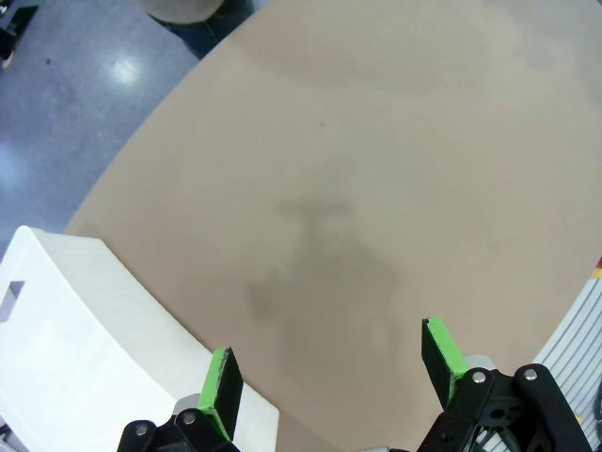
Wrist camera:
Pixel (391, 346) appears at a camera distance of 15.1 inches.
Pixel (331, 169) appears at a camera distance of 15.3 inches.
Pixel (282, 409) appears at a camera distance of 15.4 inches.
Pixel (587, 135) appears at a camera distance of 14.5 inches.
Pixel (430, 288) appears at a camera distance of 15.0 inches.
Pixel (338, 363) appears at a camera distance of 15.2 inches.
